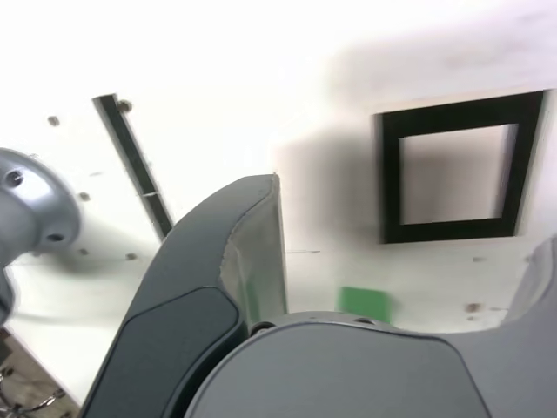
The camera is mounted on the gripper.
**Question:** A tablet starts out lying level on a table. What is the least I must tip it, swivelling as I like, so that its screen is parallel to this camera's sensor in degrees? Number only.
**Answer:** 35

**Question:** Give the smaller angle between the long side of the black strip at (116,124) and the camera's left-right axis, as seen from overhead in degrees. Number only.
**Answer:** 77

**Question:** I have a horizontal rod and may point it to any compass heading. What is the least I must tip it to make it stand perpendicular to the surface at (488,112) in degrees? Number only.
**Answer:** 89

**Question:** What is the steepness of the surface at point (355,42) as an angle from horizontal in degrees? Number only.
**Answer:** 0

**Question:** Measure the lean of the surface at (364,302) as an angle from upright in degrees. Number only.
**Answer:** 12

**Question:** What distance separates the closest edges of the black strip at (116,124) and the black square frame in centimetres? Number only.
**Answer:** 17.2

